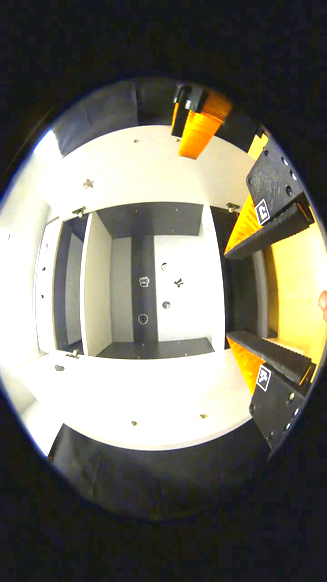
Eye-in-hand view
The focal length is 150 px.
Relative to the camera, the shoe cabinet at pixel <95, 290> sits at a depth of 0.37 meters.
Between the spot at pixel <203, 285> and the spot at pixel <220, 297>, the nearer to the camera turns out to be the spot at pixel <220, 297>.
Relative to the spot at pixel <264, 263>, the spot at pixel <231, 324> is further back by 0.23 meters.
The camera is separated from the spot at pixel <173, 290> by 0.56 meters.
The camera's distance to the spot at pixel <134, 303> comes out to 0.54 meters.
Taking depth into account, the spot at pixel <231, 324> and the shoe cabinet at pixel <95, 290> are 0.60 meters apart.
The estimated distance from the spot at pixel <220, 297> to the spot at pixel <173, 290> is 0.26 meters.
